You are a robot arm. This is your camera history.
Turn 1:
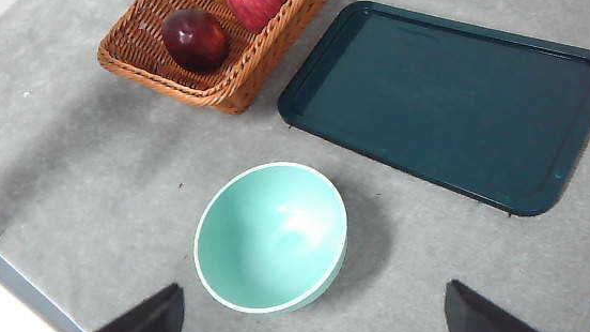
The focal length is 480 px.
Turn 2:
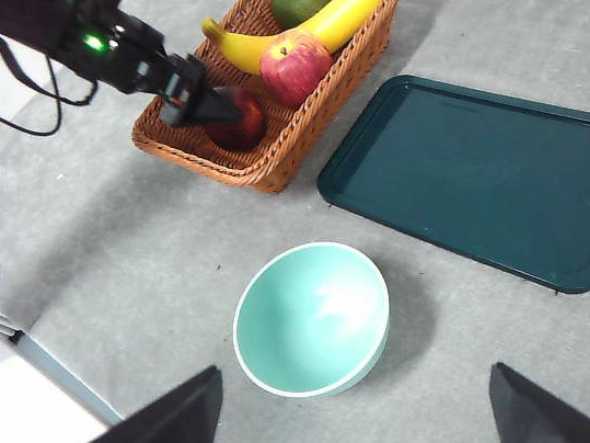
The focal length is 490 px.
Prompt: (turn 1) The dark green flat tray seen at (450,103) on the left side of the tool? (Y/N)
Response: N

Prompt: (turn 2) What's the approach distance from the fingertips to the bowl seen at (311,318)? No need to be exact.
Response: 27cm

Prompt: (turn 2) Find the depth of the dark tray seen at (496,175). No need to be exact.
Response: 43cm

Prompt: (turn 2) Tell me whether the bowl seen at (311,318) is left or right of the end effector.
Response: left

